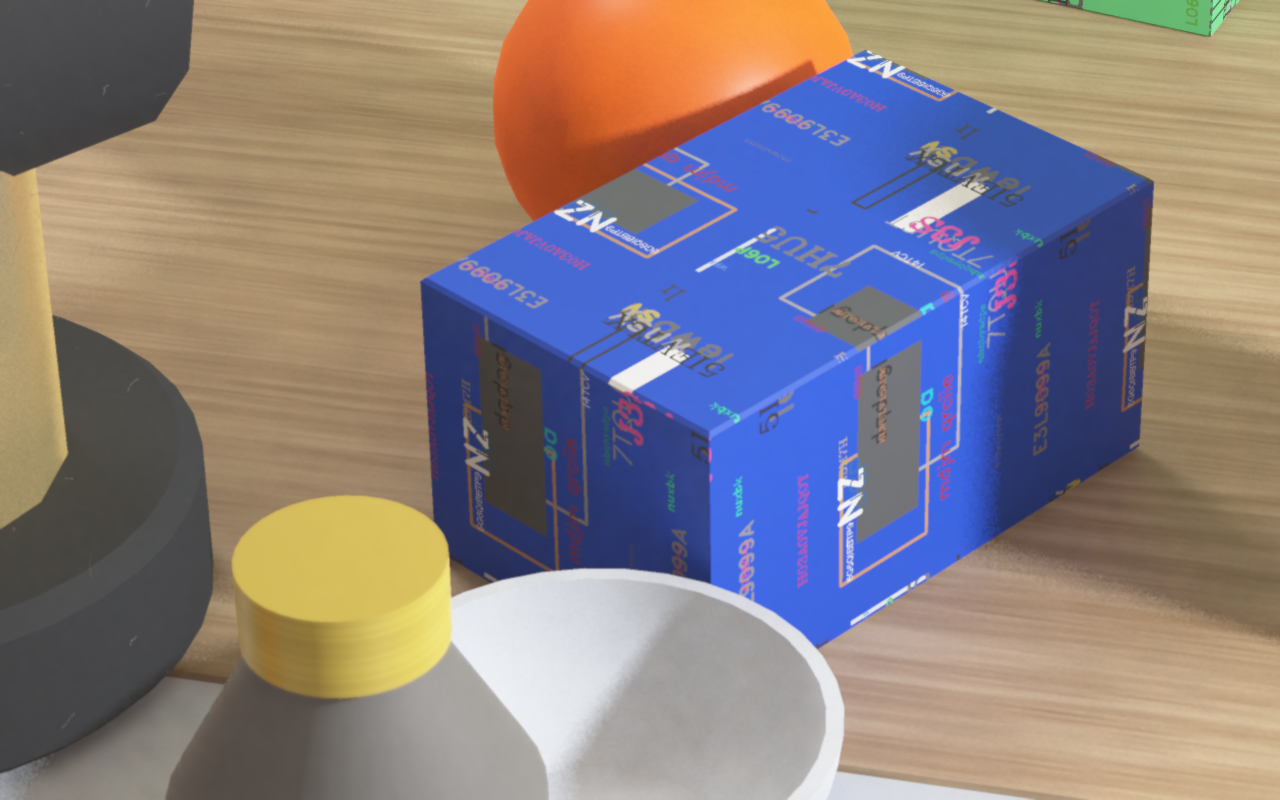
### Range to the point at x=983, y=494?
The distance from the camera to the point at x=983, y=494 is 31.9in.

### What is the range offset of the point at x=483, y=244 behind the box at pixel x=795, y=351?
The point at x=483, y=244 is more remote from the camera than the box at pixel x=795, y=351 by 6.0in.

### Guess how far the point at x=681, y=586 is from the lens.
The range from the camera to the point at x=681, y=586 is 29.7in.

